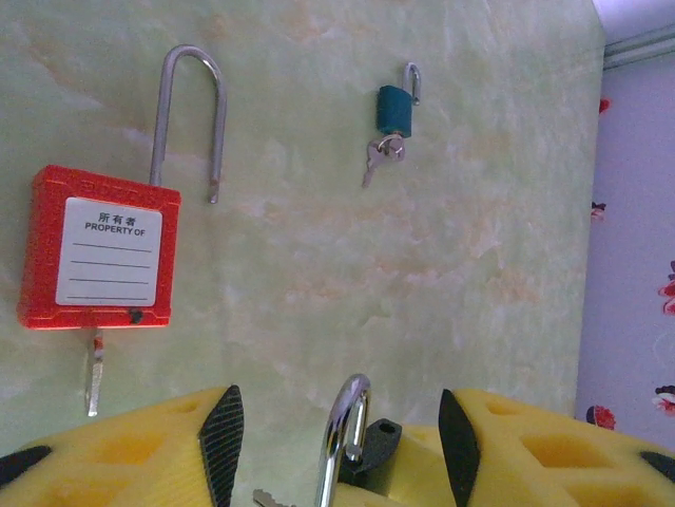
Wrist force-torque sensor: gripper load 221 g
Estimate the distance between the camera and point x=283, y=220.

approx. 19.4 centimetres

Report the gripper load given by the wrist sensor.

The gripper load is 221 g.

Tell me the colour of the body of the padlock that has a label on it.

The body of the labelled padlock is red.

What distance is the green marbled table @ x=475, y=264 from the camera at?

approx. 32.8 centimetres

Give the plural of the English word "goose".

Geese

closer one? point x=352, y=132 / the key @ x=95, y=375

the key @ x=95, y=375

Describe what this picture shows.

A gripper with yellow and black fingers is held over a marbled surface with open padlocks and keys on it.

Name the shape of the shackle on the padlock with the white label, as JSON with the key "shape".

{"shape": "U-shaped"}

